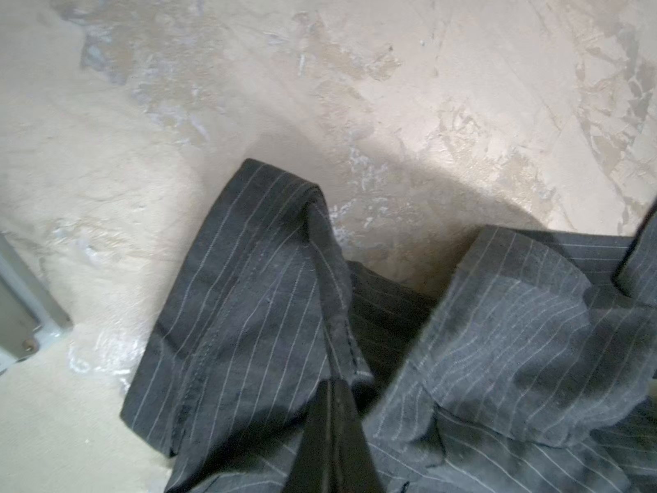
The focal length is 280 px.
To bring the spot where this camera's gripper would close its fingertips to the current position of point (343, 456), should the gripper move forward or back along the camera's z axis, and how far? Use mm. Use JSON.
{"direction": "back", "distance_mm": 30}

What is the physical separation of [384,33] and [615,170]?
9.96 inches

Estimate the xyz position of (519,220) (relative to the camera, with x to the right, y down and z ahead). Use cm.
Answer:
(16.4, -2.2, 23.4)

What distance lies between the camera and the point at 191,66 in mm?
158

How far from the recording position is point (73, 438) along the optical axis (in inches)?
6.83

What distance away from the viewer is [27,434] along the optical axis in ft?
0.548

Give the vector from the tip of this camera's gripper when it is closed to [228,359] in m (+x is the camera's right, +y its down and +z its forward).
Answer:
(-0.065, 0.020, 0.086)

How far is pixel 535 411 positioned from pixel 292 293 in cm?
20.7

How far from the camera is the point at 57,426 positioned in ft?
0.558

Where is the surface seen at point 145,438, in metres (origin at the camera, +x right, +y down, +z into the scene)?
(-0.112, 0.110, 0.173)

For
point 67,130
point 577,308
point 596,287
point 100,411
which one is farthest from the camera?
point 596,287

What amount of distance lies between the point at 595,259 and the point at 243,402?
0.331 meters

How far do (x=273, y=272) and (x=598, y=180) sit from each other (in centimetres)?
30.4

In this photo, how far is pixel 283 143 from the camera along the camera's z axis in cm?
17.7

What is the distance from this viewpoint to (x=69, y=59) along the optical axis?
14.4 cm

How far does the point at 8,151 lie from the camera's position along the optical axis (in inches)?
5.67

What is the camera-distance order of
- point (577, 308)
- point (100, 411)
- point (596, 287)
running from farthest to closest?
point (596, 287)
point (577, 308)
point (100, 411)

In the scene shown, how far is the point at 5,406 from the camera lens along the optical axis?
0.162 m

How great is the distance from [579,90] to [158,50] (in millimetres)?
321

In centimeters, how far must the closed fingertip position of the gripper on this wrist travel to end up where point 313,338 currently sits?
9.7

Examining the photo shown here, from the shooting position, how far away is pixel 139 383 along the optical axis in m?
0.170

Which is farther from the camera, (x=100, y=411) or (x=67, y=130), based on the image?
(x=100, y=411)

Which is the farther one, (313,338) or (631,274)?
(631,274)

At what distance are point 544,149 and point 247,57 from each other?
244 millimetres

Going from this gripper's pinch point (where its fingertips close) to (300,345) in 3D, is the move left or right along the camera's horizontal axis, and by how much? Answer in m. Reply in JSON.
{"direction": "left", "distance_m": 0.019}

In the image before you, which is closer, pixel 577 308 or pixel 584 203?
pixel 577 308

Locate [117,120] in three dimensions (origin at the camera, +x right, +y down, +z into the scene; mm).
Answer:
(-118, -66, 153)
